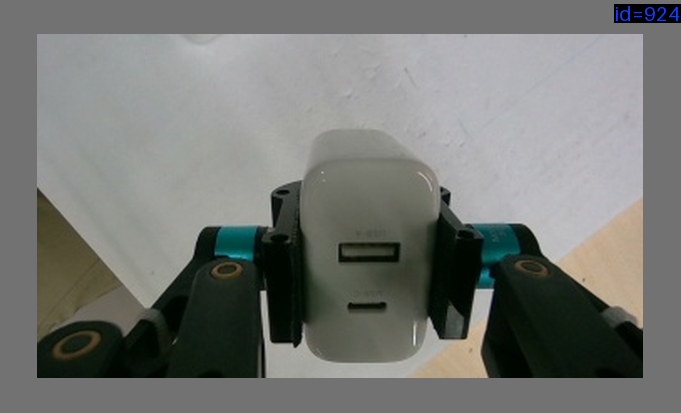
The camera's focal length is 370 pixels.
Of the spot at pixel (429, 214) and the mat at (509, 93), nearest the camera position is the spot at pixel (429, 214).
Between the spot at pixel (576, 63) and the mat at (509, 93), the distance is 5.5 cm.
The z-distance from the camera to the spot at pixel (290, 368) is 25.6 cm.
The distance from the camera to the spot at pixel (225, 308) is 6.2 cm.
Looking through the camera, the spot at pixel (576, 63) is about 26.8 cm away.
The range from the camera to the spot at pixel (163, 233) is 23.1 cm.
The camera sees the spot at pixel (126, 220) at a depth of 22.7 cm.
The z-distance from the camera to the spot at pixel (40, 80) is 21.0 cm.
